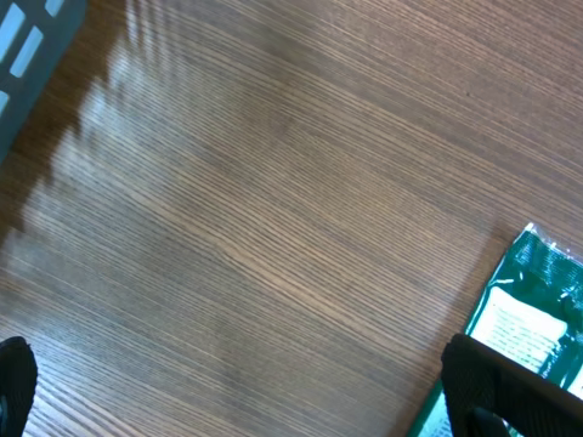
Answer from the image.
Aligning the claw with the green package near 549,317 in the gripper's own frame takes 0.199m right and 0.095m down.
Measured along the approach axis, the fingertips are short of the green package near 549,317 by 0.128m.
